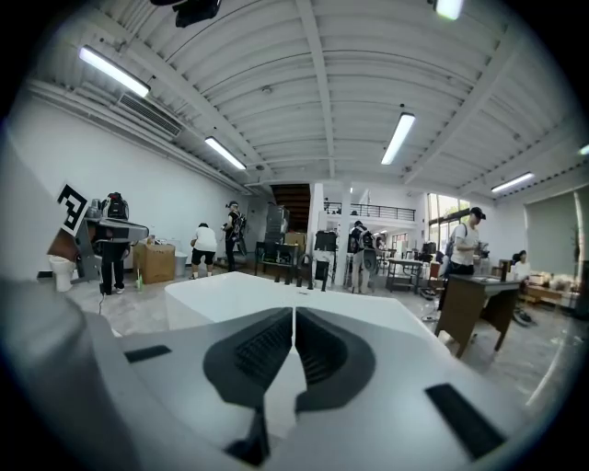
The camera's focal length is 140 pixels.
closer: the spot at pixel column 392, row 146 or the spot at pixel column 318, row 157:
The spot at pixel column 392, row 146.
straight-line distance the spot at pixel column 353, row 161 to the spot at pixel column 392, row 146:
1.21 m.
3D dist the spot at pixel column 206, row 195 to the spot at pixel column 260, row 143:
2.13 m.
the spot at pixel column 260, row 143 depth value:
2.49 m.
